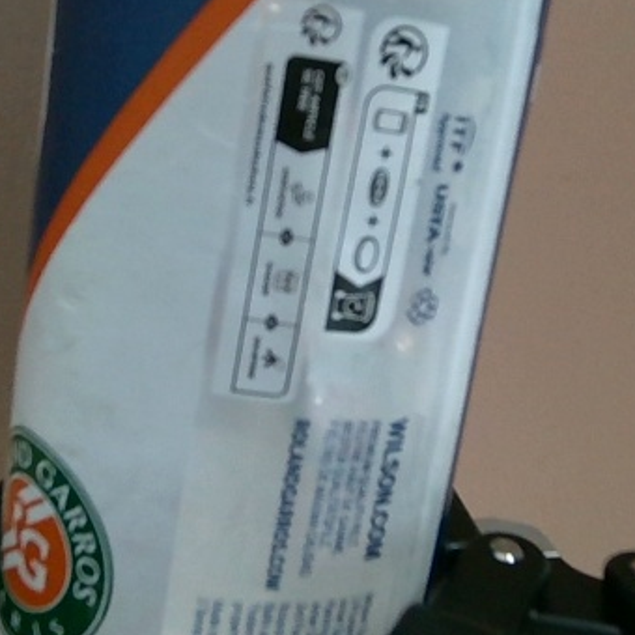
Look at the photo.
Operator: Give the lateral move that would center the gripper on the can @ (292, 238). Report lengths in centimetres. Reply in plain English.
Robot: Just about 1.2 cm to the right.
